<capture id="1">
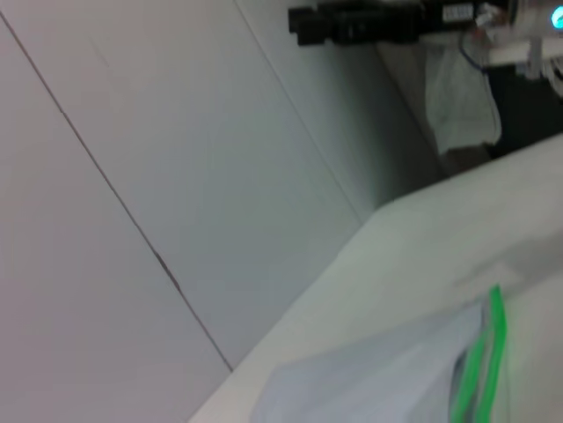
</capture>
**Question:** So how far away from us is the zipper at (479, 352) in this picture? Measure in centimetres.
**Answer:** ~37.9 cm.

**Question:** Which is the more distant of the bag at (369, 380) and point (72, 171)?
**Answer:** Point (72, 171).

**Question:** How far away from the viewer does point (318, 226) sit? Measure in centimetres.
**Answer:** ~81.7 cm.

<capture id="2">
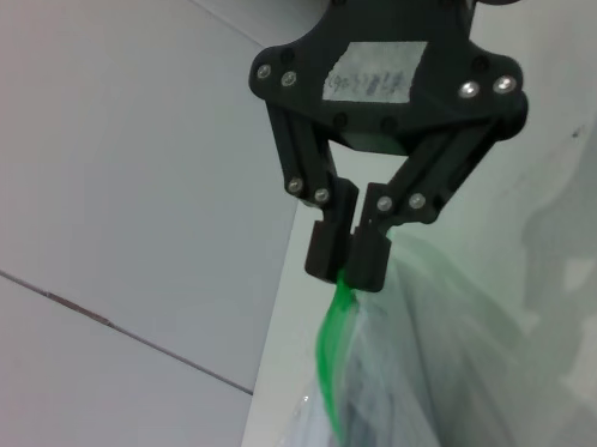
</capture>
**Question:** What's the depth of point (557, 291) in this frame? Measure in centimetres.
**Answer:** ~29.5 cm.

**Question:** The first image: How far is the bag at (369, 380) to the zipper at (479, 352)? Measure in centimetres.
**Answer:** ~9.1 cm.

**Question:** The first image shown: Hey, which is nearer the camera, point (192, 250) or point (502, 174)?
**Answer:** Point (192, 250).

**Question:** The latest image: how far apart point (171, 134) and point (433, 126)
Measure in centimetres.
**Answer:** ~46.3 cm.

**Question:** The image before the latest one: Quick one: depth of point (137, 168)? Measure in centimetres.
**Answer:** ~60.4 cm.

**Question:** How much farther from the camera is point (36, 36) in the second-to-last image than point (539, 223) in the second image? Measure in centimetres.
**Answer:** 21.1 cm.

